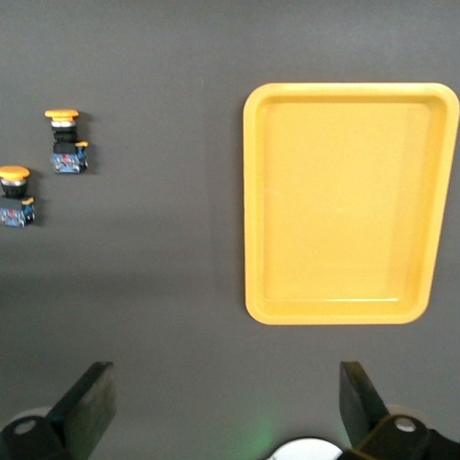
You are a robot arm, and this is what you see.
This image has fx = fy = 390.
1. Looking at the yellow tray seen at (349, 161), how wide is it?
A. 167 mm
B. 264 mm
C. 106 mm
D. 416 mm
B
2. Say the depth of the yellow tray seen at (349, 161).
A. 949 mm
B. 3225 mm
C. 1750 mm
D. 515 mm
D
